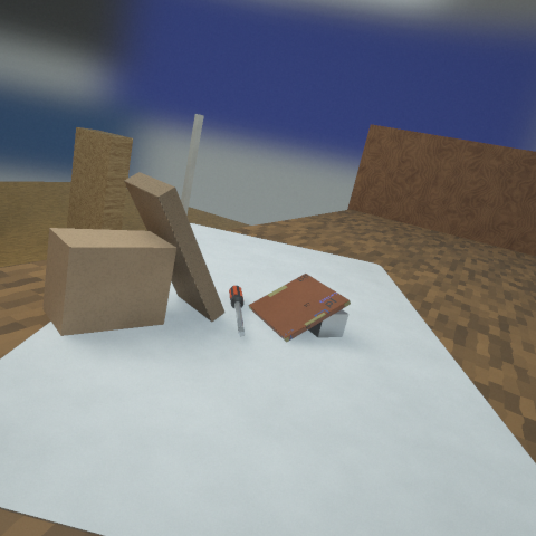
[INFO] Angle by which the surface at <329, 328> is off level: 90°
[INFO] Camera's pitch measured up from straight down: 75°
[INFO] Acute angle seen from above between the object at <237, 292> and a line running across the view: 83°
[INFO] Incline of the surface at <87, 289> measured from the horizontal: 90°
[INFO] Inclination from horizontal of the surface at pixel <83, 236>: 0°
